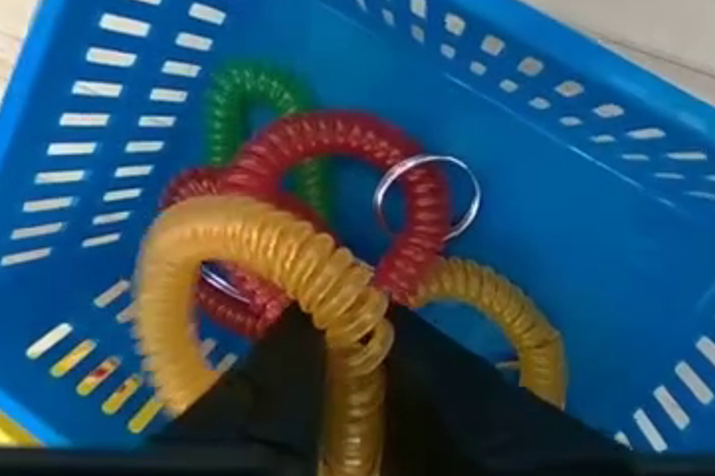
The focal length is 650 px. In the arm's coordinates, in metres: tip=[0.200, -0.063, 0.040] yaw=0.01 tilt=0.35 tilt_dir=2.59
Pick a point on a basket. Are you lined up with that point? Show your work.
Basket: pixel (125, 28)
Going straight down, the gripper lands at: (375, 265)
Error right in the image ≈ -0.047 m
Error up in the image ≈ 0.049 m
Image right, in the arm's axes = (cos(yaw), sin(yaw)) = (cos(0.01), sin(0.01)) = (1.000, 0.010)
Image up, in the arm's axes = (-sin(yaw), cos(yaw)) = (-0.010, 1.000)
Move = error right × image right + error up × image up = -0.047 × (1.000, 0.010) + 0.049 × (-0.010, 1.000) = (-0.047, 0.049) m
Goal = tip + move = (0.200, -0.063) + (-0.047, 0.049) = (0.153, -0.014) m
Length of the move = √((-0.047)² + 0.049²) = 0.068 m
Lined up (within 0.02 m)? 0.068 ≥ 0.02, so no
